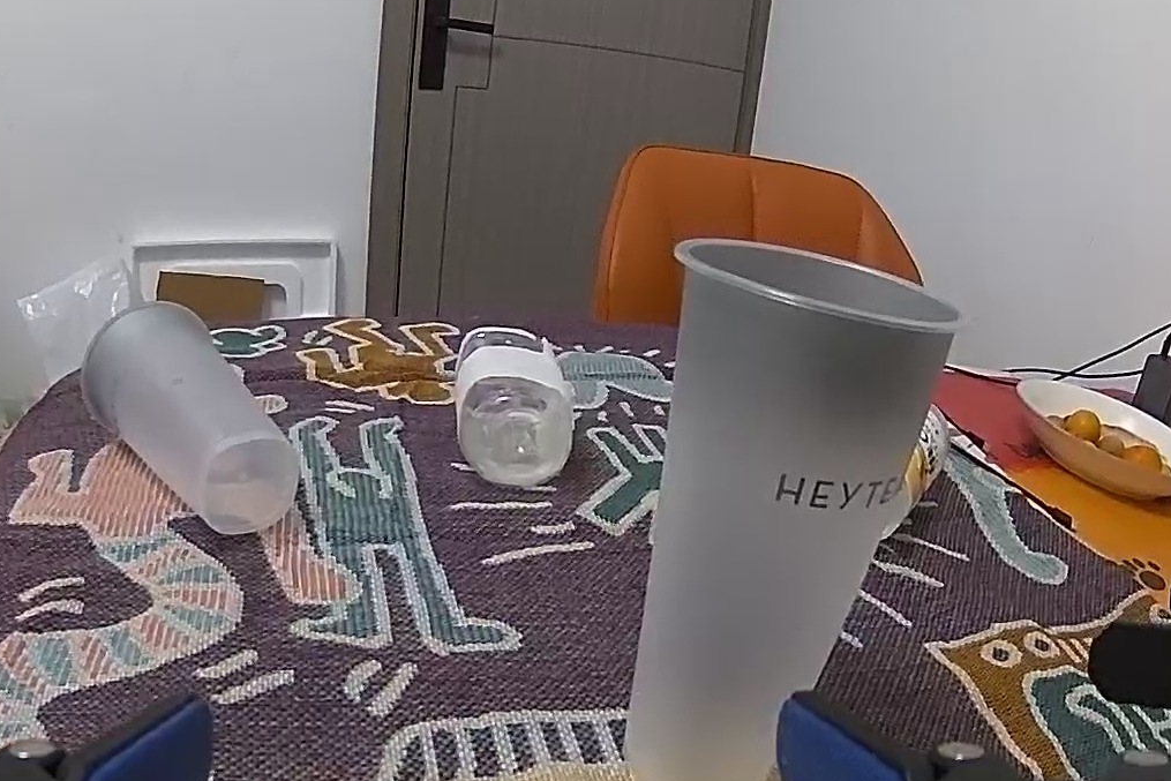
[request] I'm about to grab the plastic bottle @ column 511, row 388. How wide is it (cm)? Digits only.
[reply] 6
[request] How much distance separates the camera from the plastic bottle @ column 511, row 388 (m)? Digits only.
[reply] 0.46
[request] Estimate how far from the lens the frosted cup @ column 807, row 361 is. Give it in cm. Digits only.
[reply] 19
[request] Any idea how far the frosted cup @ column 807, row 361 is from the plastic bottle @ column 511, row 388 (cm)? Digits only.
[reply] 27
